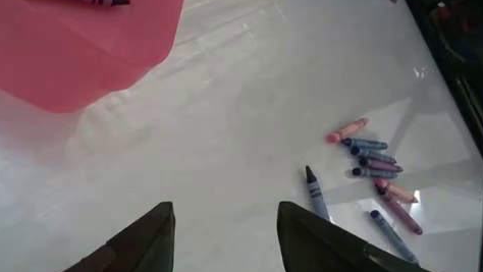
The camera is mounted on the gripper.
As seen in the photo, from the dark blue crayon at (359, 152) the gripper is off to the left.
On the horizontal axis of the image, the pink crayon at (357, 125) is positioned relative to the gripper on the right.
